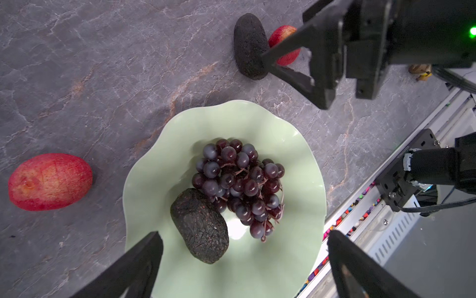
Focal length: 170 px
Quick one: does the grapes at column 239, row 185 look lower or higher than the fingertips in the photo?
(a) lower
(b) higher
(b)
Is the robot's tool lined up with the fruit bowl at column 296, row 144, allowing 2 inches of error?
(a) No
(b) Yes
(a)
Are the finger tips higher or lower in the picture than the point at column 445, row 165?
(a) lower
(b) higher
(a)
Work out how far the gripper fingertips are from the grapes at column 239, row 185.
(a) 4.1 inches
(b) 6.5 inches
(a)
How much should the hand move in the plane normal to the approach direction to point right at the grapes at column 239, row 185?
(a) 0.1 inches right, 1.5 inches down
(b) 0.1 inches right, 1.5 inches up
(a)
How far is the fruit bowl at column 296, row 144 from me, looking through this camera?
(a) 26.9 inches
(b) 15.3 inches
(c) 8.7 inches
(c)
